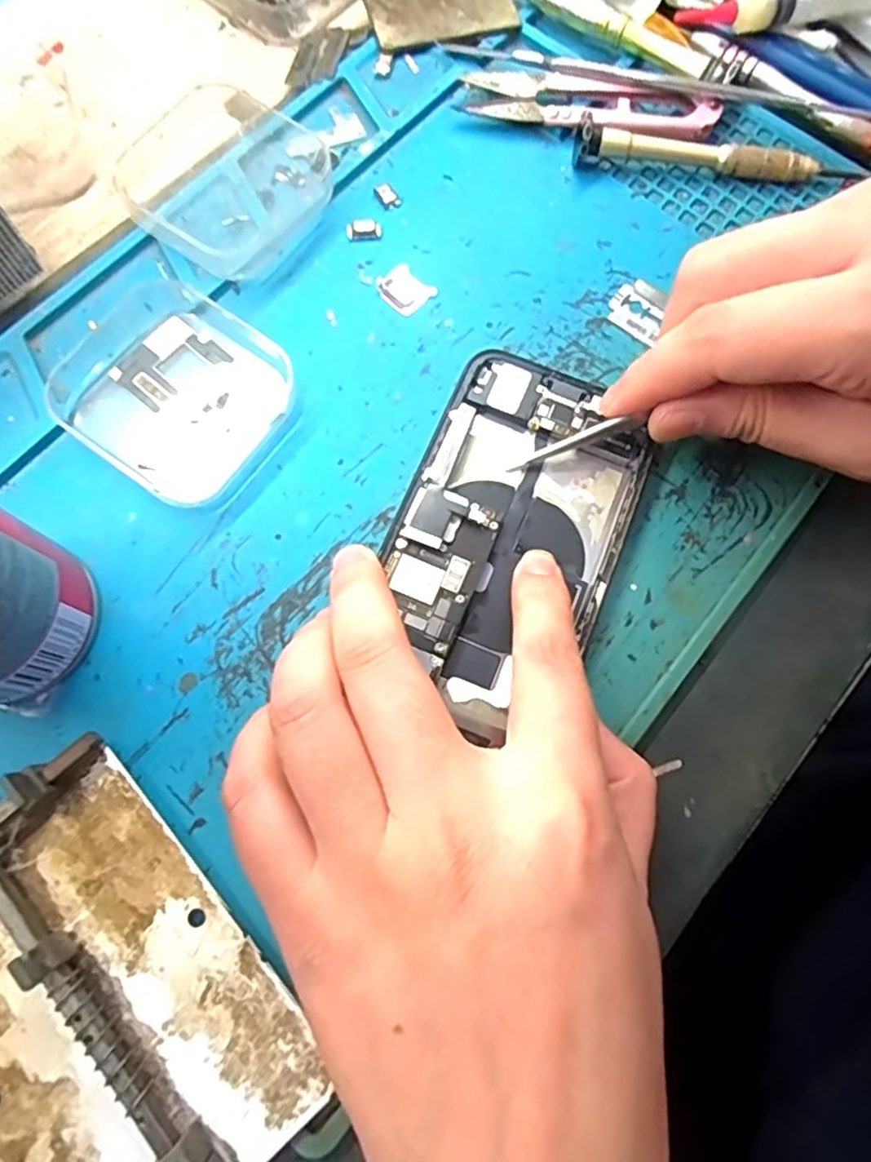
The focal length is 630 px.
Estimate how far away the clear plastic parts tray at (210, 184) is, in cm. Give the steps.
Edge pixels: (146, 129), (305, 236)
Actual span ≈ 7.1 cm
Span in the image = sqrt((305 - 146)^2 + (236 - 129)^2) = 192 px
Depth = focal length * actual span / span in the image = 630 * 7.1 / 192 = 23.3 cm
